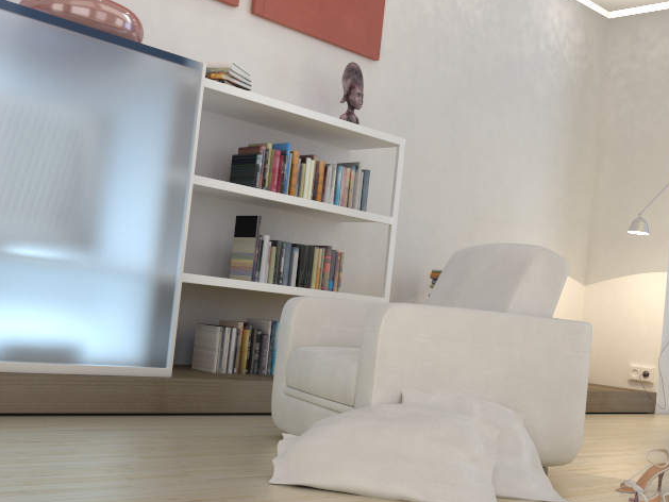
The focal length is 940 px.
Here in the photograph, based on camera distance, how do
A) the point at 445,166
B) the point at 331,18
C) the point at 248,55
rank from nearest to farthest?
the point at 248,55 → the point at 331,18 → the point at 445,166

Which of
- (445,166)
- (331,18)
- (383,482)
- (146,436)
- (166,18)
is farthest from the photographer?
(445,166)

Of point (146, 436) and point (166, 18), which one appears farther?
point (166, 18)

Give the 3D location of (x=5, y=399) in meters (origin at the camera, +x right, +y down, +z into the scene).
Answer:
(-1.24, 0.56, 3.58)

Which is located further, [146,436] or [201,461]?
[146,436]

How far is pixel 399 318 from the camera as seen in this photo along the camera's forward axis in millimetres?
3047

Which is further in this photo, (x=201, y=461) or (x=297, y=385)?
(x=297, y=385)

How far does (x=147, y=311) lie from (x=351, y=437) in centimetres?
151

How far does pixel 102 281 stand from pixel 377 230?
243 centimetres

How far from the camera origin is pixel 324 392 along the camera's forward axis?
3.33m

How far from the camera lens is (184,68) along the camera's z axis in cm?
414

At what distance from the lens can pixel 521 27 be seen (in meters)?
6.99

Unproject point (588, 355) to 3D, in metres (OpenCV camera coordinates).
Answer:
(0.92, 0.38, 3.38)

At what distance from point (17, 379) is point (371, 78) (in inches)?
123

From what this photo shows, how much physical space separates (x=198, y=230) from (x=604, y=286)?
386cm

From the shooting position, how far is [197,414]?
4.25m

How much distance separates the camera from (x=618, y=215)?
754 centimetres

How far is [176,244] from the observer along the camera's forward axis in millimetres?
4131

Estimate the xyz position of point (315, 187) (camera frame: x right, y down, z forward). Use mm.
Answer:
(-103, -341, 5097)

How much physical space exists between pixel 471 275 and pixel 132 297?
1423 mm

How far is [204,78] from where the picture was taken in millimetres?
4212

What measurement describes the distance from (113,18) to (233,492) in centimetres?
225

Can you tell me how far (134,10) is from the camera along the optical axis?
4739 mm
